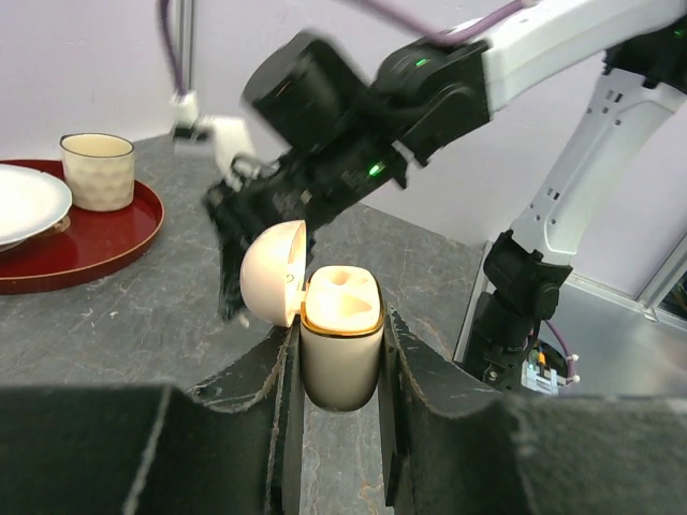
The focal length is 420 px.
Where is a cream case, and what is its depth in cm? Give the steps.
Position in the image: (339, 306)
Endpoints: (267, 229), (375, 387)
Size in the image = sqrt((375 - 267)^2 + (387 - 229)^2) = 191 px
Real size: about 5.1 cm
Distance = focal length * real size / size in the image = 420 * 5.1 / 191 = 11.2 cm
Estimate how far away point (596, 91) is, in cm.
40.1
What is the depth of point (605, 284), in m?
0.767
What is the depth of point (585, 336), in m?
0.621
